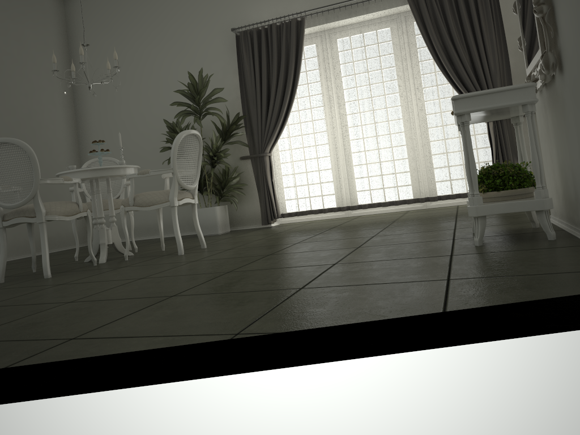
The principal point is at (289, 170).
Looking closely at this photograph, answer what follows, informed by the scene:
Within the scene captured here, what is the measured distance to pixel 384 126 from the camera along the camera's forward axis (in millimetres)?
6137

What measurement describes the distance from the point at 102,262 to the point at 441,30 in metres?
4.35

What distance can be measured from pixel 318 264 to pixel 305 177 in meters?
3.81

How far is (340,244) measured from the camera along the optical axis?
11.5 ft

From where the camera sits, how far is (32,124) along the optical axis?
22.6 ft

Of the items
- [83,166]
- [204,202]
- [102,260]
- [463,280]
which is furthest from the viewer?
[204,202]

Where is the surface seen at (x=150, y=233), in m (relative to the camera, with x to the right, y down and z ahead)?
(-2.02, 0.91, 7.25)

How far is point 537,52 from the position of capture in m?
2.66

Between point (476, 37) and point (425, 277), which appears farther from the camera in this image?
point (476, 37)

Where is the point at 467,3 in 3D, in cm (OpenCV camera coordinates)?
(202, -190, 571)

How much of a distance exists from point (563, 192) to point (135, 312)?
93.9 inches

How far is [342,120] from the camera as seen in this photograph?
6247mm

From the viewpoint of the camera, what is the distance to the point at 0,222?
3775mm

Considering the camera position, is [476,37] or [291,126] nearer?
[476,37]

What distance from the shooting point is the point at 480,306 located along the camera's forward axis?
4.78 feet

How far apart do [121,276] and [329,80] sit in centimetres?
392

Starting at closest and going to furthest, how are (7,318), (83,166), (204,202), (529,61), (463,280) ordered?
1. (463,280)
2. (7,318)
3. (529,61)
4. (83,166)
5. (204,202)

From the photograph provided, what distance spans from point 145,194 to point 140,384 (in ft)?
9.91

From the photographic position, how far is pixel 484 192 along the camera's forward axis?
2784 mm

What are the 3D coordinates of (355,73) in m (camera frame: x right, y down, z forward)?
(0.83, -1.21, 6.26)

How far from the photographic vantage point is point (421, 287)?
181 cm

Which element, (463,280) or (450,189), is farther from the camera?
(450,189)

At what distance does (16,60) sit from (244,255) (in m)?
5.14
